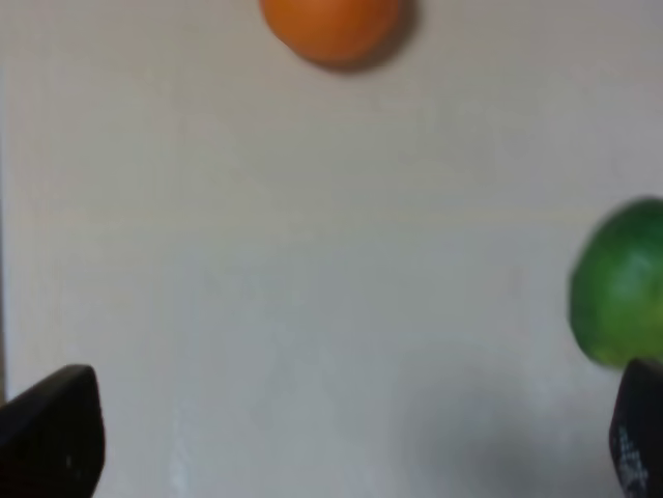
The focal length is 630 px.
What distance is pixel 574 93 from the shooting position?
13.80 inches

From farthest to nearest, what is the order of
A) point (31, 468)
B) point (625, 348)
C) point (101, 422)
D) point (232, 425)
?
point (232, 425) > point (625, 348) > point (101, 422) > point (31, 468)

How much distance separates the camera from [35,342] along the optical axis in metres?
0.36

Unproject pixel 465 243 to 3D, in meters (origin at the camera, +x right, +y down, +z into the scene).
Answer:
(0.072, -0.005, 0.350)

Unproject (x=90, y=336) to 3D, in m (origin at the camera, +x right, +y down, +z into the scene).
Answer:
(-0.141, 0.048, 0.362)

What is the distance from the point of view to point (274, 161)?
360 millimetres

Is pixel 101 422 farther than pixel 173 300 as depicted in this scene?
No

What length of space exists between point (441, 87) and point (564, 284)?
0.422 feet

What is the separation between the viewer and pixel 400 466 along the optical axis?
346 millimetres

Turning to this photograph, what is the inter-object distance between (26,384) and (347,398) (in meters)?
0.18

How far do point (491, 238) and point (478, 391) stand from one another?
8.5cm

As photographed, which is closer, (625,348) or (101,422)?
(101,422)

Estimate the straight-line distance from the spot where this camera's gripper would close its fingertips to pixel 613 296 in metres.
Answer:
0.20

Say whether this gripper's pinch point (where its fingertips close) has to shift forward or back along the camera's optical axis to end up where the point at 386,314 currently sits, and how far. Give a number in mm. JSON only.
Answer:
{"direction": "forward", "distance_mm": 228}

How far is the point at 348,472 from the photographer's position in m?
0.35

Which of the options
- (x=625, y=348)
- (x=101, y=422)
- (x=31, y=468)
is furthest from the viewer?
(x=625, y=348)

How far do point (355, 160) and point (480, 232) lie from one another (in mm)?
81

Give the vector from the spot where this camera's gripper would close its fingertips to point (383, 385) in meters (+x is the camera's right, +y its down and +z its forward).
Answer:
(0.022, 0.043, 0.226)

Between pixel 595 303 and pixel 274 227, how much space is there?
0.17m

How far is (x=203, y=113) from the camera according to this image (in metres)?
0.36

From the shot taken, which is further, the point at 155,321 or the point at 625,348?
the point at 155,321

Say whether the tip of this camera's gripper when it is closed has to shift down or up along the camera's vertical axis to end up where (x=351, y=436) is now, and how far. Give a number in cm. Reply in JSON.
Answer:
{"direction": "down", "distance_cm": 7.1}

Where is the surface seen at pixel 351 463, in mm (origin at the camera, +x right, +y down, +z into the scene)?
(8, 116, 348)

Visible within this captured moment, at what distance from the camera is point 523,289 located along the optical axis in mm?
347

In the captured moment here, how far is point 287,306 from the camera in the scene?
1.166ft

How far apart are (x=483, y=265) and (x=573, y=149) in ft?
0.26

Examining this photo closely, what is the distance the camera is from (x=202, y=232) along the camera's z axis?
36.1 centimetres
